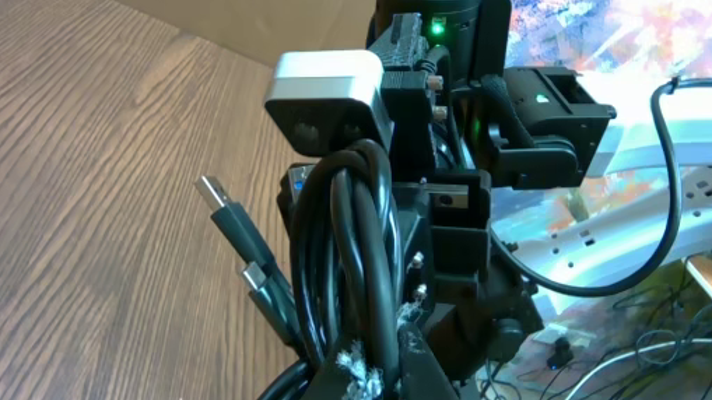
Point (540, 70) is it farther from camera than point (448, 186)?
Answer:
yes
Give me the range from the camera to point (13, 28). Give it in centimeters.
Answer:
59.0 cm
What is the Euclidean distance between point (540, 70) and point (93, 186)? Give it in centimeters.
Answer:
43.5 cm
